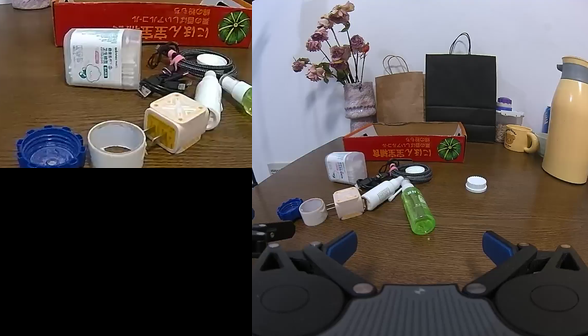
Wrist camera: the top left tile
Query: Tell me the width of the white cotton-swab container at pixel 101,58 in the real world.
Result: 84 millimeters
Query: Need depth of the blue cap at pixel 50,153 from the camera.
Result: 238 millimeters
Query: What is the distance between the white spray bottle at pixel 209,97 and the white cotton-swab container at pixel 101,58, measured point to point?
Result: 120 millimeters
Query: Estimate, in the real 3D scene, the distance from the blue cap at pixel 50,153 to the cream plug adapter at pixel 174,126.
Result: 101 millimeters
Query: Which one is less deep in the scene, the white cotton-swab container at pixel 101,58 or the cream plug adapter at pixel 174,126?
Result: The cream plug adapter
